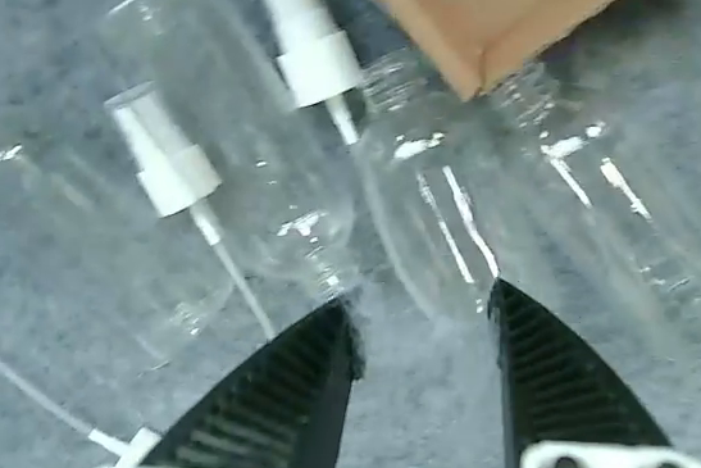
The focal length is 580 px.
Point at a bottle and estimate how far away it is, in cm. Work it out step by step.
Position in the image: (606, 200)
Opposite edges: (571, 254), (668, 167)
Apparent span = √((668 − 571)² + (254 − 167)²) = 130 px
Real span ≈ 4.5 cm
Depth = focal length × real span / apparent span = 580 × 4.5 / 130 = 20.1 cm
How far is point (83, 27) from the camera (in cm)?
18.7
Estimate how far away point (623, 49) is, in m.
0.186
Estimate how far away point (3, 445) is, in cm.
26.5
